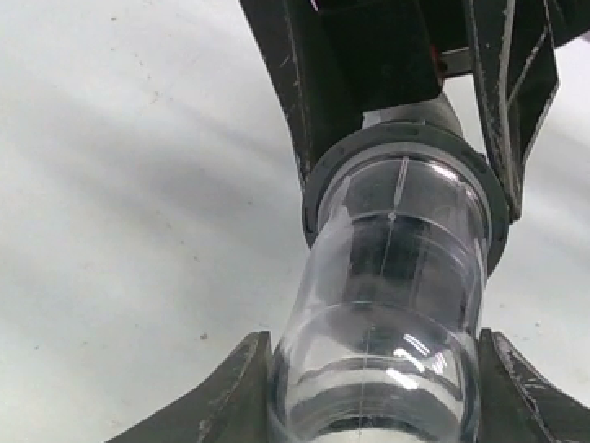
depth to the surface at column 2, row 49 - 20.6 in
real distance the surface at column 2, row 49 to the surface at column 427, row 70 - 15.1 in
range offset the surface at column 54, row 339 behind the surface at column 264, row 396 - 10.5 in
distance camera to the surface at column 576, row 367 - 16.6 in
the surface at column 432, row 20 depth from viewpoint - 9.9 in
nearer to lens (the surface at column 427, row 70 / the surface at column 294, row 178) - The surface at column 427, row 70
